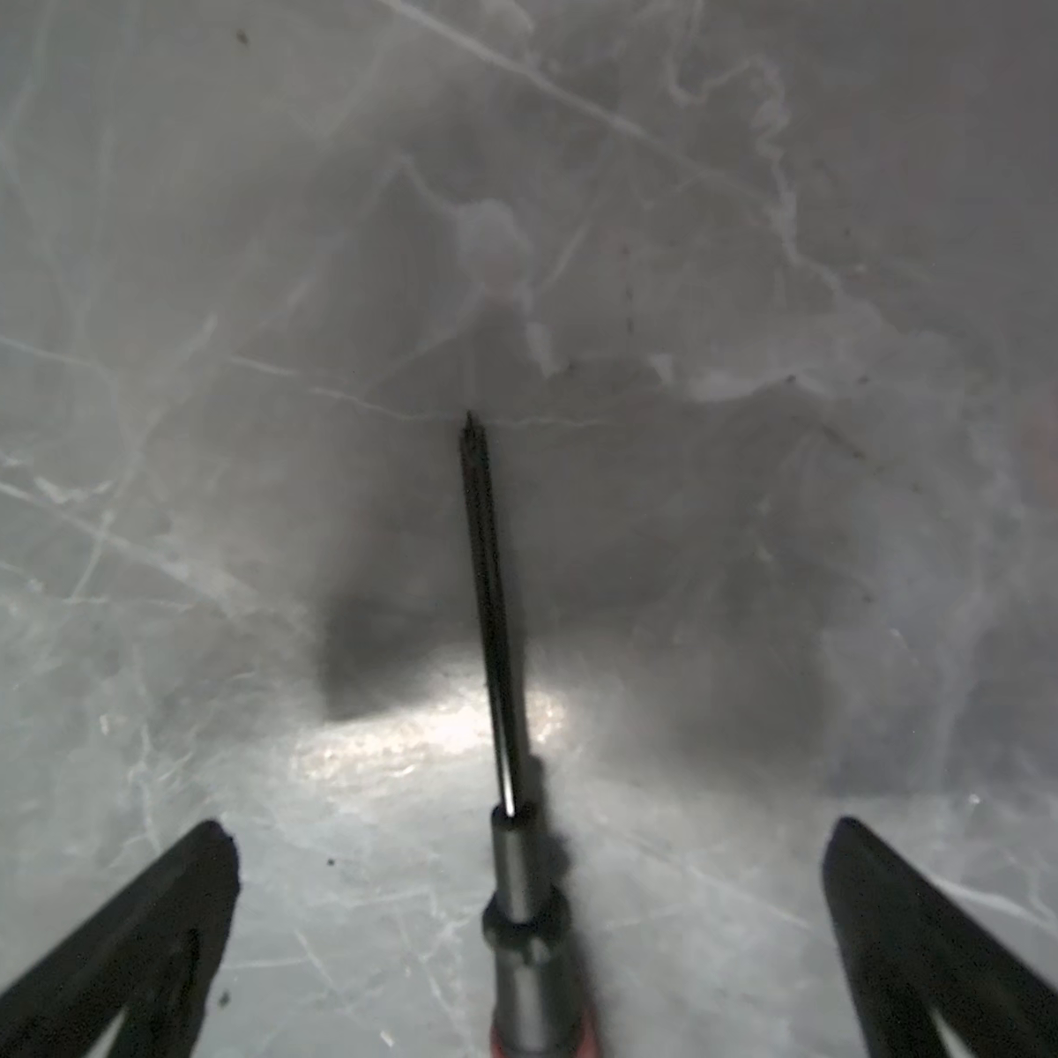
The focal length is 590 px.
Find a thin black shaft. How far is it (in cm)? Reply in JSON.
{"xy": [476, 457], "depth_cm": 9.4}
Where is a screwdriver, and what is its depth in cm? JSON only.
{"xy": [540, 1023], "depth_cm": 10.5}
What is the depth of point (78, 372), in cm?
10.0
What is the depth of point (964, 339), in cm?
8.4
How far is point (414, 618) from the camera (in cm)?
10.4
